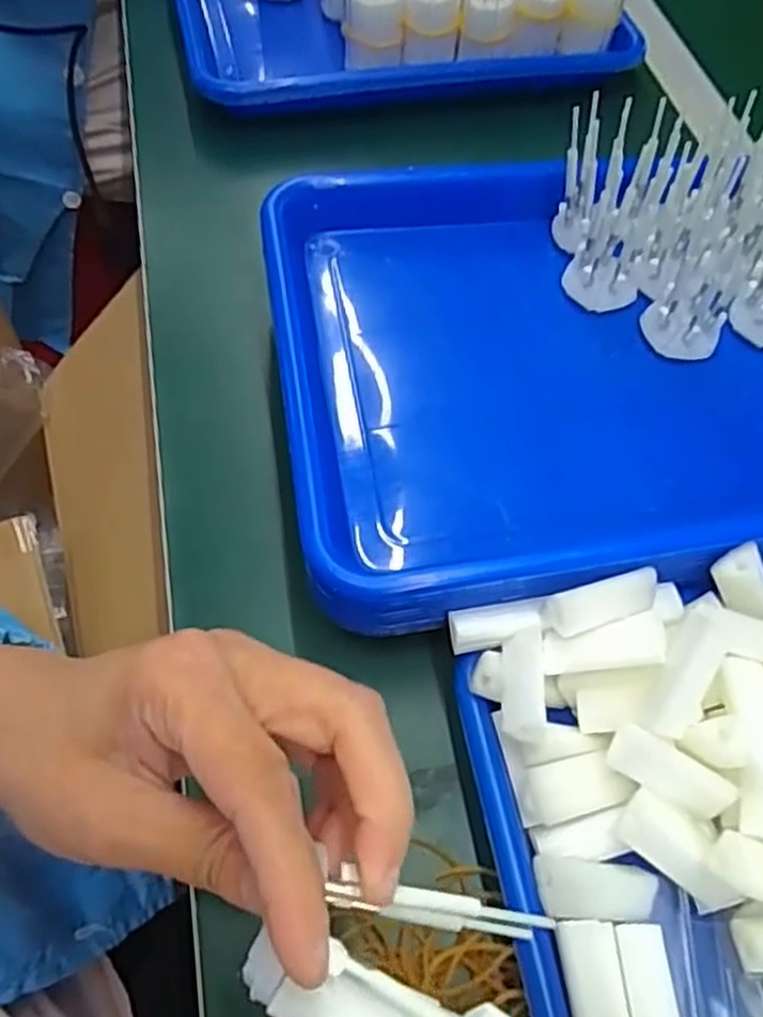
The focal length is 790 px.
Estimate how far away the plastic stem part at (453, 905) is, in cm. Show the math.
Endpoints: (336, 877), (552, 929)
True size ≈ 5.9 cm
Apparent size = sqrt((552 - 336)^2 + (929 - 877)^2) = 222 px
Distance = focal length * true size / apparent size = 790 * 5.9 / 222 = 21.0 cm
